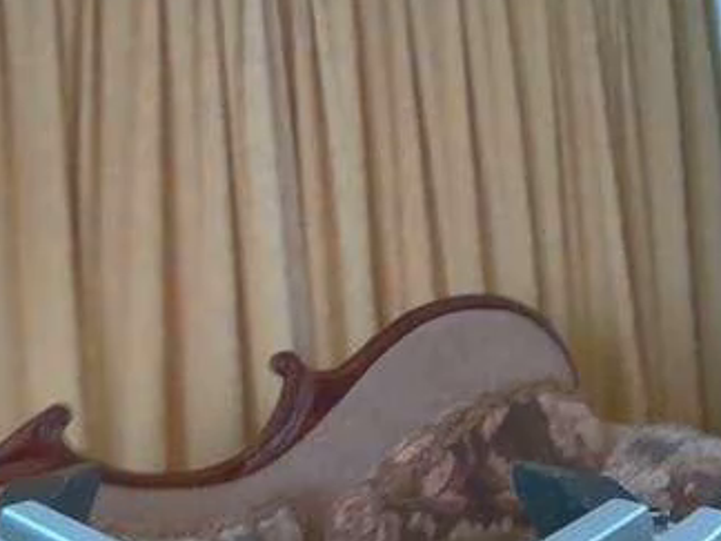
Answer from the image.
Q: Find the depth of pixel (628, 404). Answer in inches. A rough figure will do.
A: 122in
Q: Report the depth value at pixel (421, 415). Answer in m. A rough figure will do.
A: 2.15m
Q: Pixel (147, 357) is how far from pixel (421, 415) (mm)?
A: 865mm
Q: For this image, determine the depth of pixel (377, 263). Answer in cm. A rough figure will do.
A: 286cm
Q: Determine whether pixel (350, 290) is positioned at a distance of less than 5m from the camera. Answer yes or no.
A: yes
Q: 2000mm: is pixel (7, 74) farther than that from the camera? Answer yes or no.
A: yes
